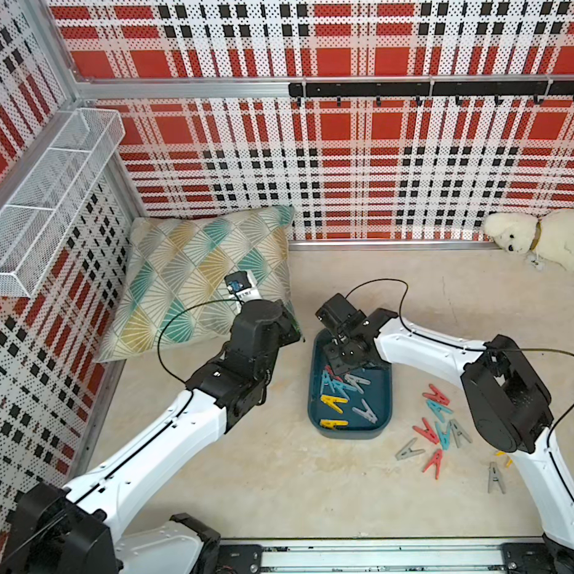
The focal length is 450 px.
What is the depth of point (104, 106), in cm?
95.7
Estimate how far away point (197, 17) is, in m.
0.830
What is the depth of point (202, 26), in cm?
84.1
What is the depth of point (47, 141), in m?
0.820
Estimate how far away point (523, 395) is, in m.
0.586
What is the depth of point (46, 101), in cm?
85.4
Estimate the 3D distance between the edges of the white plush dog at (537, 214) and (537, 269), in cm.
14.3
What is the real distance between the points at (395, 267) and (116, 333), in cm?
67.7
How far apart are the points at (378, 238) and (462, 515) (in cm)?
74.1
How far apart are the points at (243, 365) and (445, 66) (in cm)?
71.0
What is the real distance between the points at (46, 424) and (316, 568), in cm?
56.2
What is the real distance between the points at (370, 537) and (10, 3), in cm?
110.8
